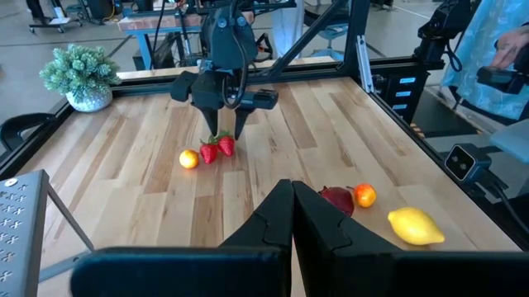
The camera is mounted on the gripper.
Query: Which sideways move, left or right, lines the gripper up with the small orange fruit at pixel (189, 158)?
Result: left
Query: Work out the camera-relative left/right, up/down and forward/back move that takes the strawberries at pixel (228, 146) to the spot where the small orange fruit at pixel (189, 158) is. [mm] Positive means right and up and forward.
Result: (-62, -21, -26)
